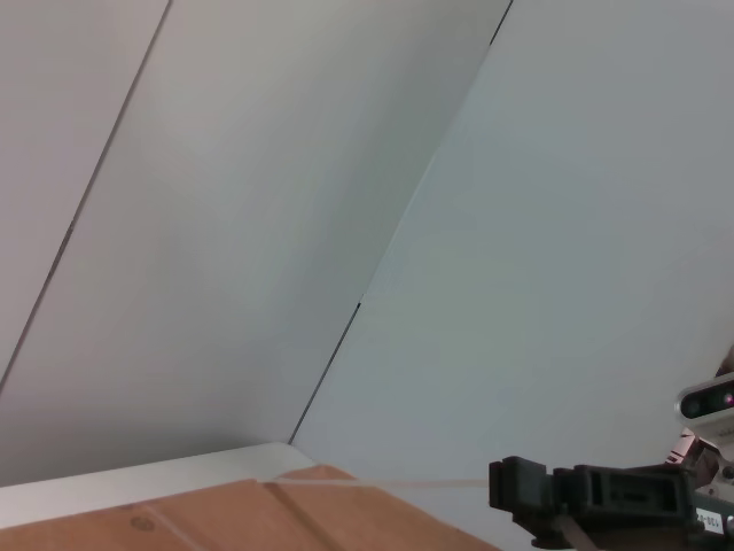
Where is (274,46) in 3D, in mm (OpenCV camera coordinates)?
(-82, -224, 677)

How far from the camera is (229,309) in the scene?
0.79 metres

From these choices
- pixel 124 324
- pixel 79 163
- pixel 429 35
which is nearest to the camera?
pixel 79 163

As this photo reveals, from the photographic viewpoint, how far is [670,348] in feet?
2.40

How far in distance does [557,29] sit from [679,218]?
0.861ft

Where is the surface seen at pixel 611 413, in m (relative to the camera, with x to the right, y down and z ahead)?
(0.271, 0.145, 0.756)

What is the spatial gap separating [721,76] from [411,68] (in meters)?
0.32

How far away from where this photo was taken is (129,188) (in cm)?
64.3

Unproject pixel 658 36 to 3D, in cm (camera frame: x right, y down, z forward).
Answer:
(32.2, -26.1, 76.0)

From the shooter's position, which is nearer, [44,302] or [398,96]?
[44,302]

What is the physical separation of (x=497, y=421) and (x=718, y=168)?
1.187ft

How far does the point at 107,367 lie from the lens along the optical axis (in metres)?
0.71

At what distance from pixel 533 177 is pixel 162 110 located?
1.397 ft

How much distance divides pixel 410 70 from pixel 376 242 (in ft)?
0.71

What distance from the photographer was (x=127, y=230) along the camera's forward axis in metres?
0.66

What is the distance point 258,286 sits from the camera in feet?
2.62

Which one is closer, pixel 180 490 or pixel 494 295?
pixel 180 490

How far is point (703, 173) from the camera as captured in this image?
0.73 metres

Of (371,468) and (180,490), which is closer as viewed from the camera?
(180,490)

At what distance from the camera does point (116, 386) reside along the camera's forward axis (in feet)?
2.40

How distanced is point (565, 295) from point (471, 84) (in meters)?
0.29

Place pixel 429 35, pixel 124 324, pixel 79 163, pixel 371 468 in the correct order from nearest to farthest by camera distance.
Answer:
pixel 79 163
pixel 124 324
pixel 429 35
pixel 371 468

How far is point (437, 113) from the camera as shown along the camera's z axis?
85.6cm
